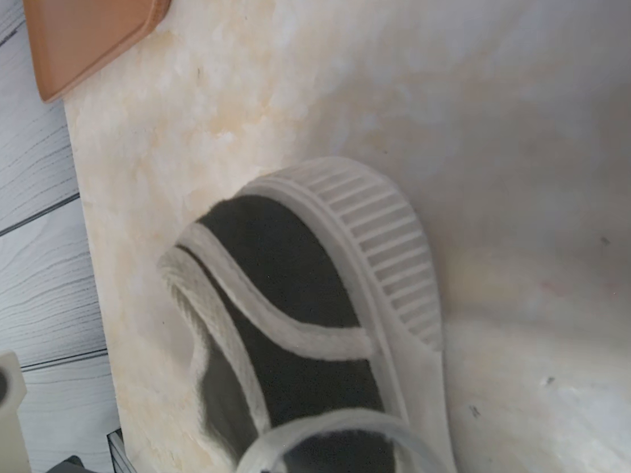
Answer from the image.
Operator: What's the straight distance from the spot at pixel <606, 296> over to the spot at pixel <567, 405>, in cm? Digits only.
Robot: 3.2
Operator: How far is the spot at pixel <152, 49> located from the spot at pixel <197, 123>, in cm? Digits only.
Robot: 7.0
Operator: How far does the spot at pixel <606, 296> lie from the point of view of this shot, in cm? Digits only.
Robot: 11.6
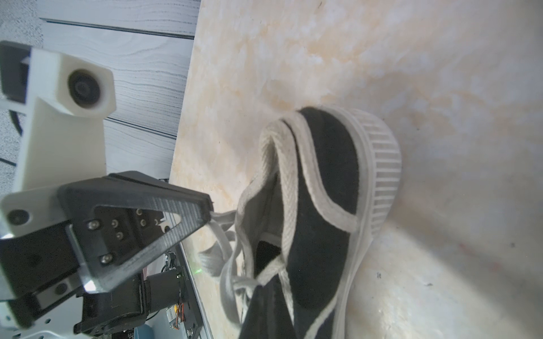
Operator: What's the straight distance from the spot at pixel <396, 215> over to the spot at pixel <200, 15>, in cm? Digits only.
Robot: 42.5
Operator: How far is the spot at pixel <289, 123> located from the spot at pixel <394, 59>, in cm? Digits only.
Robot: 8.7
Operator: How far does the spot at pixel <396, 215> lie from the point of view of this shot, in cm? Digits only.
Robot: 11.6
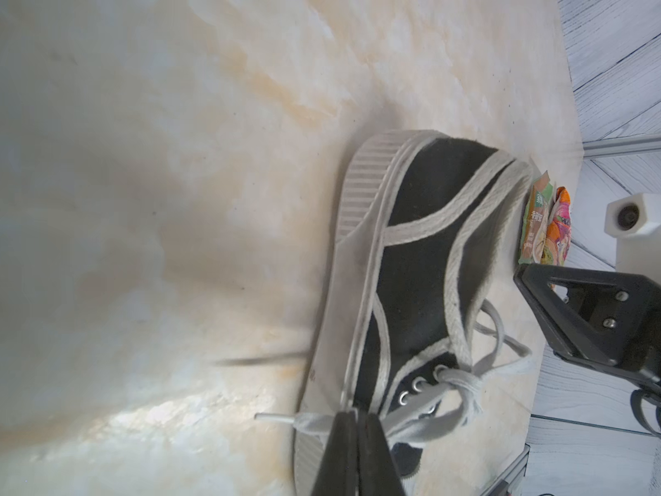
Operator: What's the straight distance from the spot at pixel <350, 332> over to the spot at pixel <460, 302>, in cm? Digits only.
Robot: 6.0
Operator: How far is the spot at pixel <334, 213> located from the spot at pixel <249, 477>, in cm? Digits only.
Robot: 13.8
Operator: How far does the spot at pixel <460, 302> lie from the point of view of this shot, in cm? Digits only.
Robot: 13.9
